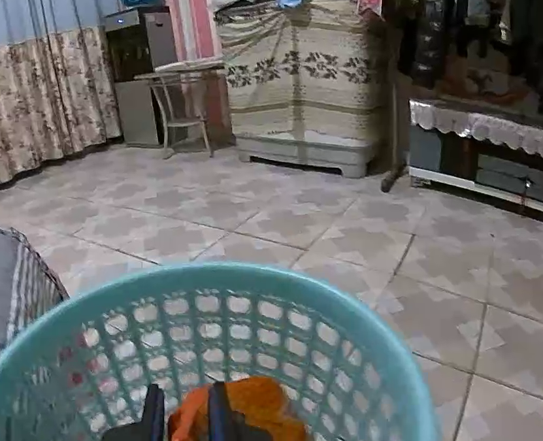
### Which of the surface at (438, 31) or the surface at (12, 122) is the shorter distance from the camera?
The surface at (438, 31) and the surface at (12, 122) differ in depth, and the closer of them is the surface at (438, 31).

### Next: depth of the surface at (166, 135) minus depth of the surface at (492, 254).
The front-to-back separation from the surface at (492, 254) back to the surface at (166, 135) is 1.30 m.

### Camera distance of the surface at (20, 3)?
The surface at (20, 3) has a depth from the camera of 2.05 m.

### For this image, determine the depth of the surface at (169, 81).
From the viewpoint of this photo, the surface at (169, 81) is 2.48 m away.

